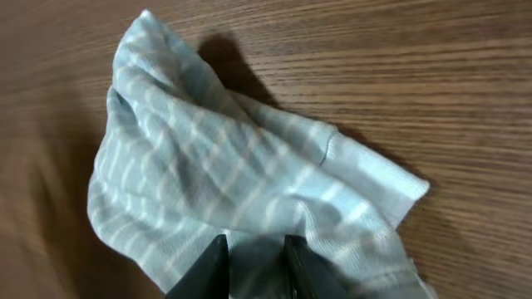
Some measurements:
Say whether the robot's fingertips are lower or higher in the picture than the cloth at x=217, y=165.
Lower
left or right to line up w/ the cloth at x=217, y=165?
Left
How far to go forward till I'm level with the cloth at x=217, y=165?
Approx. 0.017 m
